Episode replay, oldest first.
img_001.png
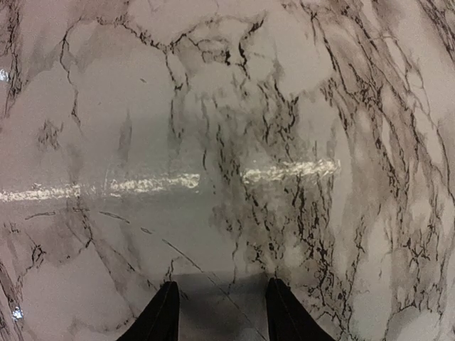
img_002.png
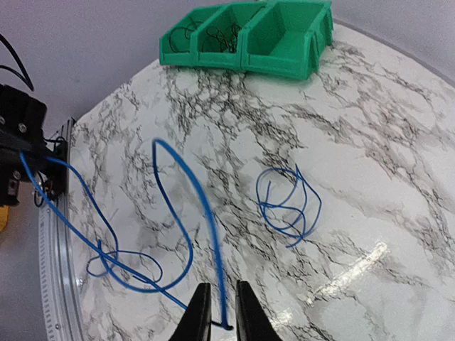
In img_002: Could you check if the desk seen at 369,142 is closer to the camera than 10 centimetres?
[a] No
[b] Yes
a
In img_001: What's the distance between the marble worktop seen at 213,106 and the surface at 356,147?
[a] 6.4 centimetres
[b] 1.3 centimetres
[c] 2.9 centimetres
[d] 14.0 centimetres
a
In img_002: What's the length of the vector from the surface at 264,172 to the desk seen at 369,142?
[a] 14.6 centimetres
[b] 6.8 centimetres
a
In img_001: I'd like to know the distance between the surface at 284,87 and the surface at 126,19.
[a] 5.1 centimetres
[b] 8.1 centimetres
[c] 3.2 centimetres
b
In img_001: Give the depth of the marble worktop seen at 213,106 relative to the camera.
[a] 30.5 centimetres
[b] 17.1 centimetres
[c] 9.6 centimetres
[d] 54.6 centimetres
c
